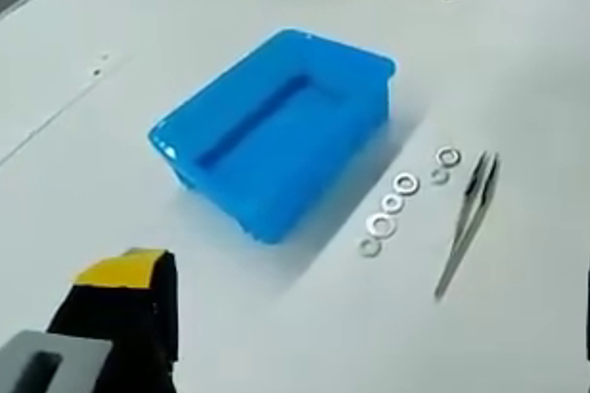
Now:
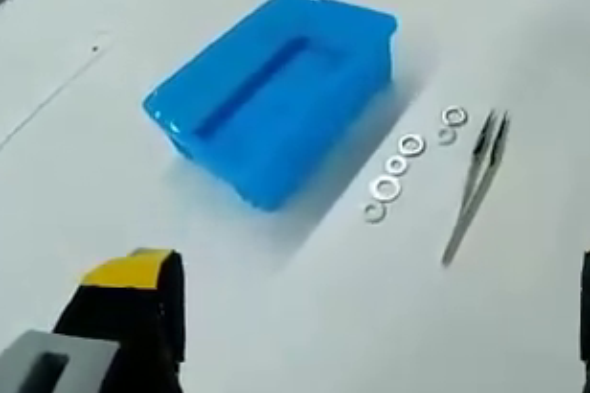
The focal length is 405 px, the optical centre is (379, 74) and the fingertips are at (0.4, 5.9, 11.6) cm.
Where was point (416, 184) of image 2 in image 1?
[410, 222]
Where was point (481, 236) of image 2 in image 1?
[473, 271]
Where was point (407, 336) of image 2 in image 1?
[400, 362]
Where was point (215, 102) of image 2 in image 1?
[218, 134]
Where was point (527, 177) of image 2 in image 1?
[518, 217]
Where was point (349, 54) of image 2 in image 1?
[349, 95]
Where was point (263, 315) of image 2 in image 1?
[262, 339]
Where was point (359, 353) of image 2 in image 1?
[354, 377]
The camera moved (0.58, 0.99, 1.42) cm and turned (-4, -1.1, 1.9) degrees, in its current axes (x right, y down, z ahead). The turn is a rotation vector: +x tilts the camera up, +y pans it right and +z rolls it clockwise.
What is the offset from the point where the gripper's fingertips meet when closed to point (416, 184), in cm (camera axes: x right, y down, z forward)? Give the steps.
In image 1: (410, 222)
Lens distortion: small
Corrected for the turn = (410, 222) rotated by (4, 1.1, -1.9) degrees = (421, 190)
Shift in y = 190 - 184 = 6 px, too small to triangulate
Estimated depth ≈ 25.5 cm
Right of the camera ≈ 2.4 cm
Down from the camera ≈ 7.2 cm
Offset = (right, down, depth) - fingertips = (2.4, 7.2, 25.5) - (0.4, 5.9, 11.6) = (2.0, 1.3, 13.9) cm
Is that point where the fingertips would close? no
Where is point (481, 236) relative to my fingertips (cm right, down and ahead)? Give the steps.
In image 1: (473, 271)
Lens distortion: too large to triangulate
Estimated depth ≈ 22.2 cm
Right of the camera ≈ 6.1 cm
Down from the camera ≈ 9.7 cm
Offset = (right, down, depth) - fingertips = (6.1, 9.7, 22.2) - (0.4, 5.9, 11.6) = (5.7, 3.8, 10.6) cm
Is that point where the fingertips would close? no
